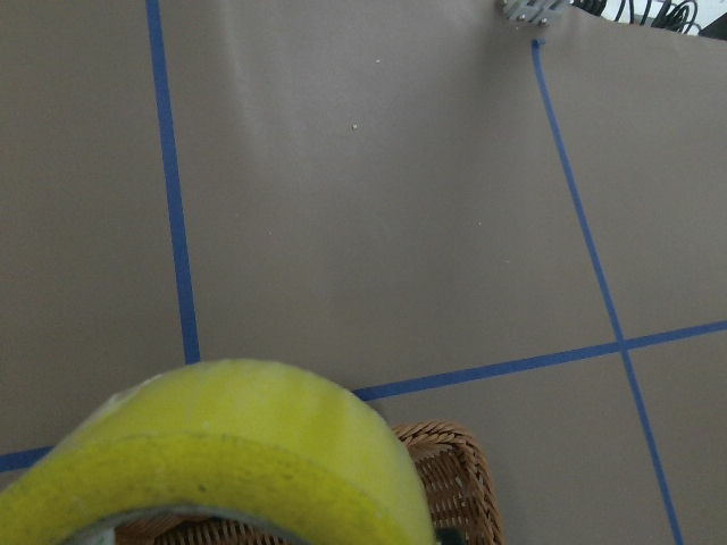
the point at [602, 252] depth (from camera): 541 mm
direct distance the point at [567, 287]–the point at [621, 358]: 88 mm
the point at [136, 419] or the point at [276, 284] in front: the point at [136, 419]
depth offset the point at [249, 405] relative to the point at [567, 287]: -420 mm
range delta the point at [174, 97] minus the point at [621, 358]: -107 mm
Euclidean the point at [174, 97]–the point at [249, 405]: 376 mm
